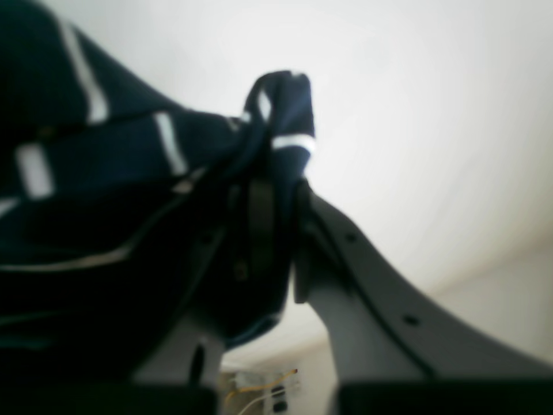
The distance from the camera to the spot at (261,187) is 102 millimeters.
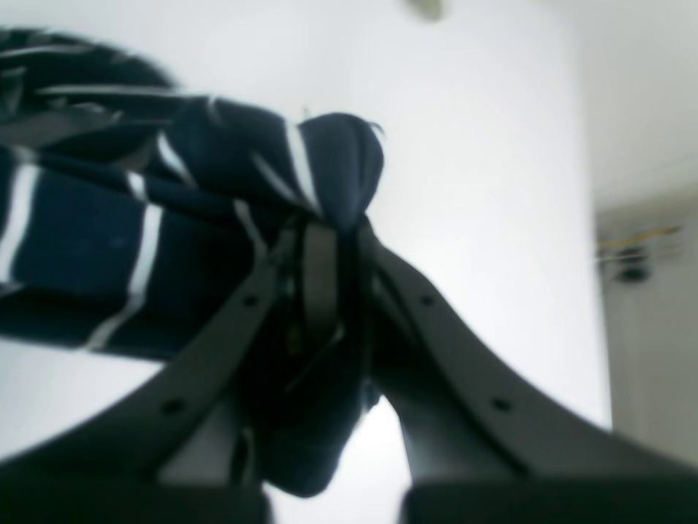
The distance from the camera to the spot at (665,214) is 1150 millimeters.
